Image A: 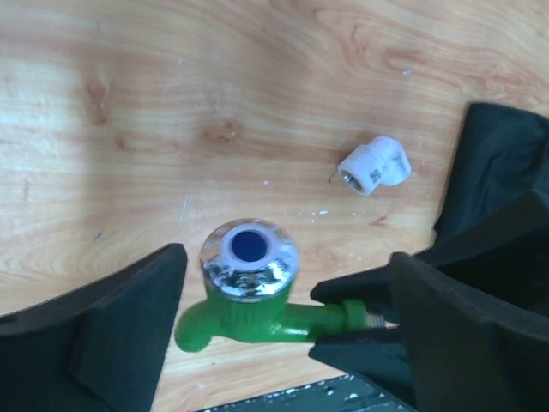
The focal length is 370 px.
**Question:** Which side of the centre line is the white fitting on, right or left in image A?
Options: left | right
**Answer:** right

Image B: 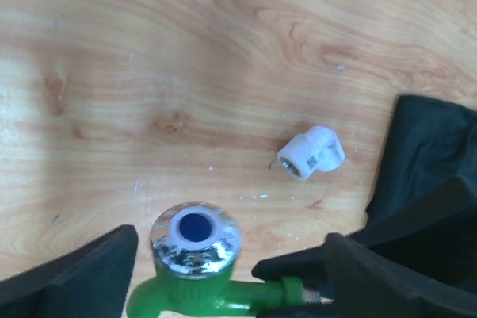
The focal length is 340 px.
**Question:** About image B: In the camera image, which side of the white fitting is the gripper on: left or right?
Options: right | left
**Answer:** left

